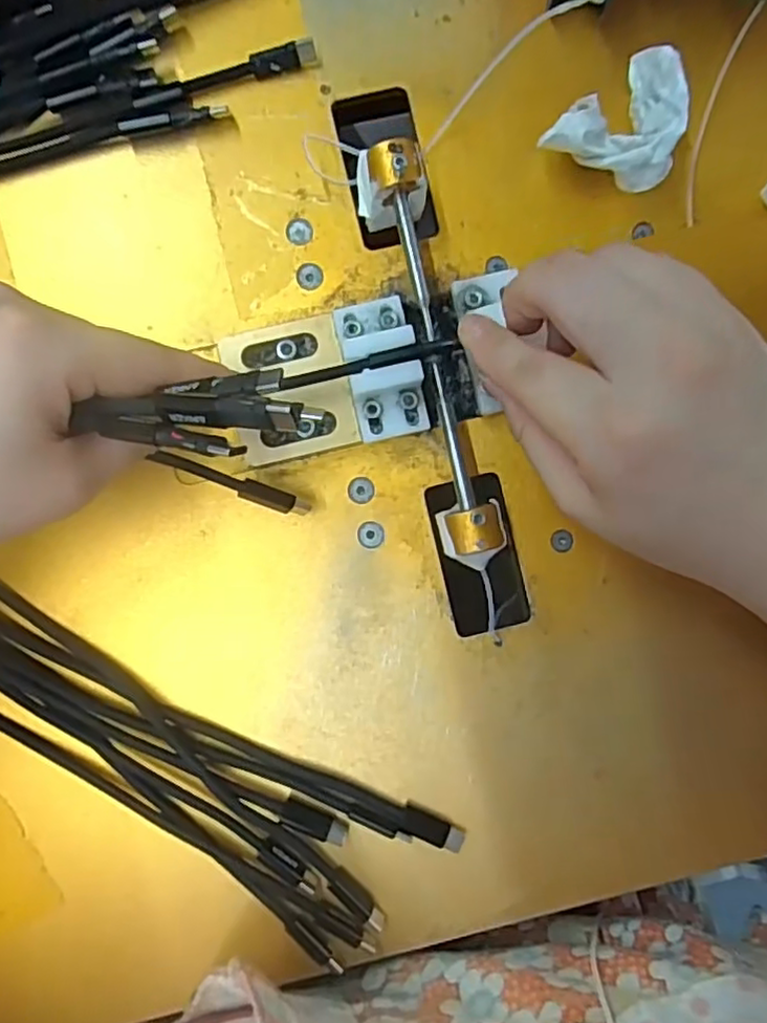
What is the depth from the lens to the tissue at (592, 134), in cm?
25.1
